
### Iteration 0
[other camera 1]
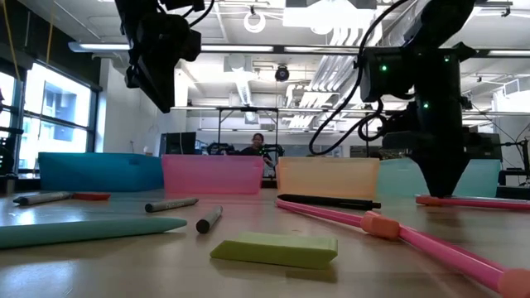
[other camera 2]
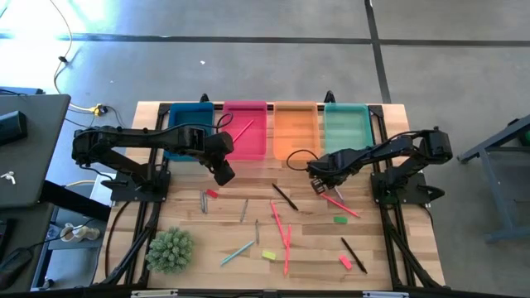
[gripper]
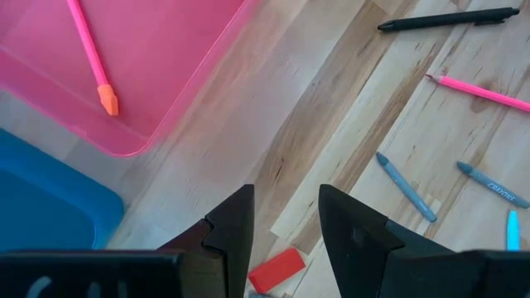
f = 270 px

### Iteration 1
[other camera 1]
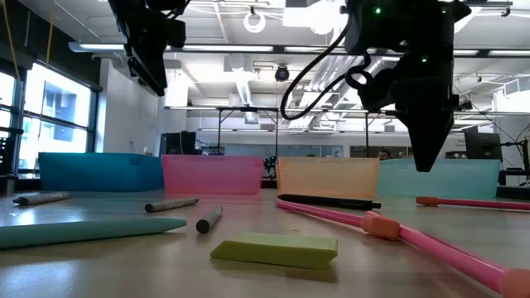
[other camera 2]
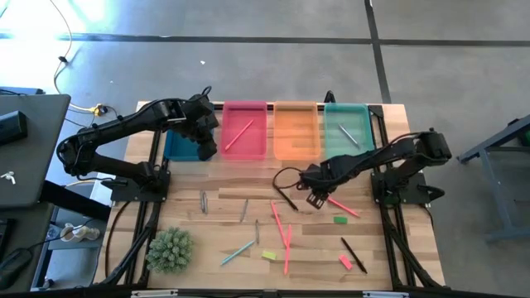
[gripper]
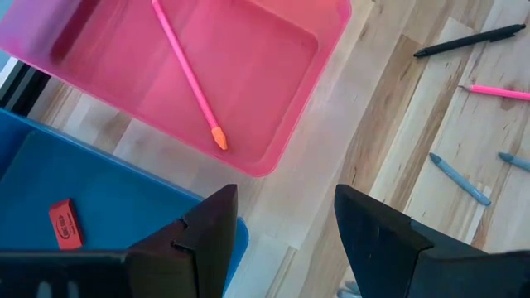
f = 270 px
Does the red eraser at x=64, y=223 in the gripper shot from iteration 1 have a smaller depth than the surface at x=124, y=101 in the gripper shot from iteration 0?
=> no
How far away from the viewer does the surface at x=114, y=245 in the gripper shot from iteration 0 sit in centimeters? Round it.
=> 23 cm
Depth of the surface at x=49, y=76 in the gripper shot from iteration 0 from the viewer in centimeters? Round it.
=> 22 cm
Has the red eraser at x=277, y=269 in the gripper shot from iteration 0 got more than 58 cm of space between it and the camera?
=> no
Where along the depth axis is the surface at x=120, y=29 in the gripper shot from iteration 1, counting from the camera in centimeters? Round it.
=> 29 cm
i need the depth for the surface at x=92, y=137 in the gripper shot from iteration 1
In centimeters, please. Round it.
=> 28 cm
